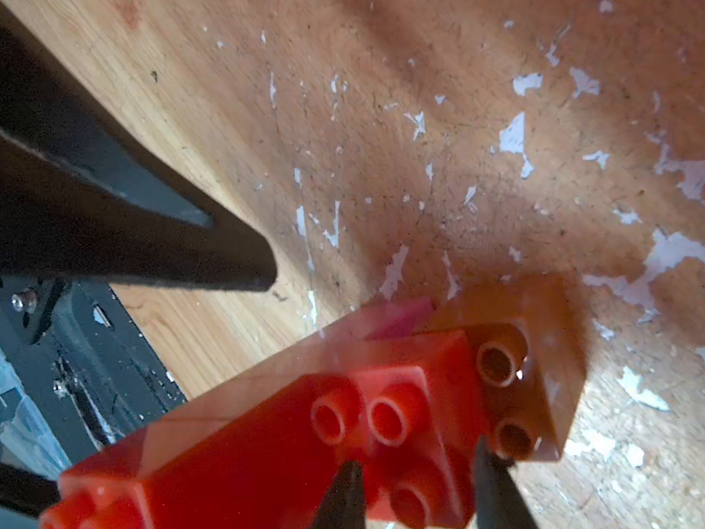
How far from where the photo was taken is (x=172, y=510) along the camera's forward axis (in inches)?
3.54

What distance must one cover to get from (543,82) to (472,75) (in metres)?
0.019

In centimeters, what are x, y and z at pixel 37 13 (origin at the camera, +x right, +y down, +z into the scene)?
(-12.4, -9.5, 20.4)

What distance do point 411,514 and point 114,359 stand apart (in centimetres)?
16.2

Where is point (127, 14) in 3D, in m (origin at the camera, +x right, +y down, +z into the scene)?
(-0.080, -0.085, 0.179)

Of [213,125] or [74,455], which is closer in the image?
[213,125]

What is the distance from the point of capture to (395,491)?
3.72 inches

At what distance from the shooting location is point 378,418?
94 mm

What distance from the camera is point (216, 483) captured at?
3.72 inches

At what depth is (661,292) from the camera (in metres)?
0.110

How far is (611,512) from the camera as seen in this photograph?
0.129 meters

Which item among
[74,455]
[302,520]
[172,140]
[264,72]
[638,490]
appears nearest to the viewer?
[302,520]

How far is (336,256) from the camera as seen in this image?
0.154 metres

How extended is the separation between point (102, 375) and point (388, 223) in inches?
5.85

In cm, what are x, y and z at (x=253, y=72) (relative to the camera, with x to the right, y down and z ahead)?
(-3.1, -5.8, 15.5)

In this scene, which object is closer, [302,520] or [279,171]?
[302,520]

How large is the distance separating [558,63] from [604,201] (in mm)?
34

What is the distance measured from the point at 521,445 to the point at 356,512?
0.038m

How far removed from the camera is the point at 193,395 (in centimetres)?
20.0

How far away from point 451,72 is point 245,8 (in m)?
0.072

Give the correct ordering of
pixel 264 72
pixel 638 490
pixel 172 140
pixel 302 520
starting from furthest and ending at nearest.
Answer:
pixel 172 140 → pixel 264 72 → pixel 638 490 → pixel 302 520

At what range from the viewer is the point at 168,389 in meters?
0.206
